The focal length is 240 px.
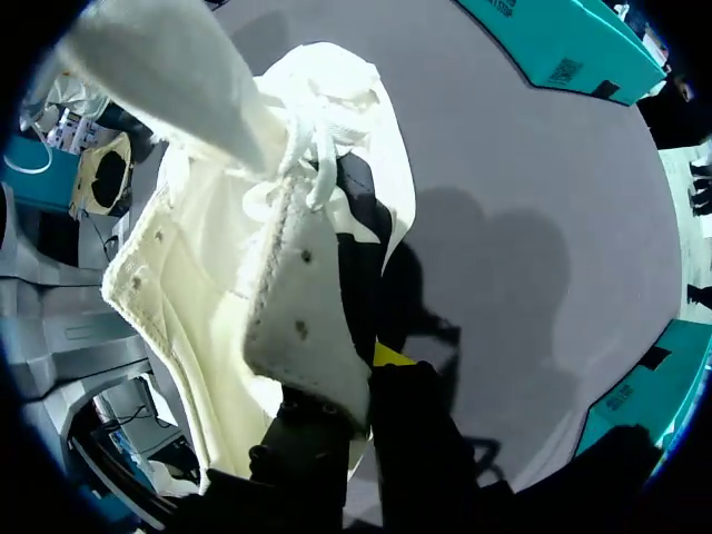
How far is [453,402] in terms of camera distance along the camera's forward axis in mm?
172

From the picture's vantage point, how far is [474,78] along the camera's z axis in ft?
0.58

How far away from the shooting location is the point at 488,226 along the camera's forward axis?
173 millimetres

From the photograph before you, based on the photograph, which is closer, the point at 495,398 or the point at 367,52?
the point at 495,398

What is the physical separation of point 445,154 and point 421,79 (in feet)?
0.30

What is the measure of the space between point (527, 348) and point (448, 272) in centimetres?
11.0

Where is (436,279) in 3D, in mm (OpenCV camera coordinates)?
(60, 19, 180)

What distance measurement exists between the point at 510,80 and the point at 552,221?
0.17 meters

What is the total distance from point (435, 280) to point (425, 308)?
0.02 metres

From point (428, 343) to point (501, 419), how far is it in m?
0.13

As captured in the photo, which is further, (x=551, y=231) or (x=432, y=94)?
(x=432, y=94)

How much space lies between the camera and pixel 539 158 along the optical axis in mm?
165

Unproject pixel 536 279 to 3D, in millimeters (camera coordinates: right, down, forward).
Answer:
(153, 21, 164)

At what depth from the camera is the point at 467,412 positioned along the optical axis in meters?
0.17

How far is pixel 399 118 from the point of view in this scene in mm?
188

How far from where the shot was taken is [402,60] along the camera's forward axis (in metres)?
0.19

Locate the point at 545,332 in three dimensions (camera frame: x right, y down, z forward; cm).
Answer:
(17.0, 7.0, 16.0)

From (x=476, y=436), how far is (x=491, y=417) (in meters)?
0.03

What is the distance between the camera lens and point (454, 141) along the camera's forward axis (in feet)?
0.59

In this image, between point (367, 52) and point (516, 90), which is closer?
point (516, 90)

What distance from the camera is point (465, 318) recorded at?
0.17 metres
